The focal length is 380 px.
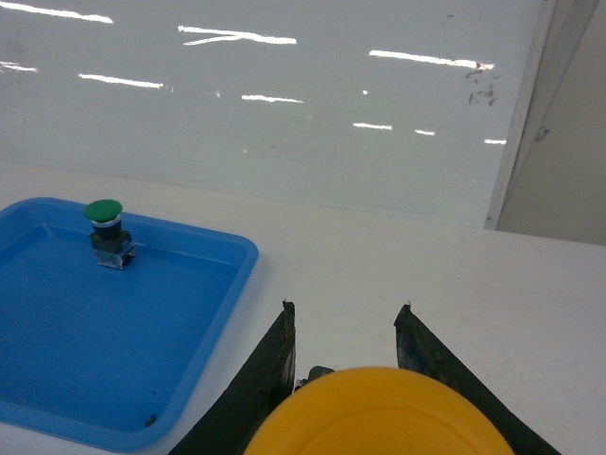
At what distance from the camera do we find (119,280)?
1.404 feet

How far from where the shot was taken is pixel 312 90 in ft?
1.887

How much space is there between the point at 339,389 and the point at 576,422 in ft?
1.292

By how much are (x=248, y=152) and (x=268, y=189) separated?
0.066 metres

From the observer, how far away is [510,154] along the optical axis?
0.573 m

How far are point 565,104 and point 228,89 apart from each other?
48.7cm

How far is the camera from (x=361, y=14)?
539 mm

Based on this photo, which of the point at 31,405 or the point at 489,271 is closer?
the point at 31,405

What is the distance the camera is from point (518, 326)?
431 mm

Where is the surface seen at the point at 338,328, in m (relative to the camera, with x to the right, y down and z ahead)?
(0.037, 0.108, 0.403)

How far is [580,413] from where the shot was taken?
347 millimetres

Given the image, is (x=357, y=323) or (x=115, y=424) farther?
(x=357, y=323)

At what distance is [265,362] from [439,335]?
1.243 feet

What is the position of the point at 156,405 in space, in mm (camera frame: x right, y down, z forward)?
(-120, 147, 313)

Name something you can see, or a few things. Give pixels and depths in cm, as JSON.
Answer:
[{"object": "round yellow-capped push button", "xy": [379, 418], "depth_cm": 6.0}]

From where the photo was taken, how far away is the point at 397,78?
22.02 inches

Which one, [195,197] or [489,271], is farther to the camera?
[195,197]

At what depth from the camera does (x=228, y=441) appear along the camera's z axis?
5.9 centimetres
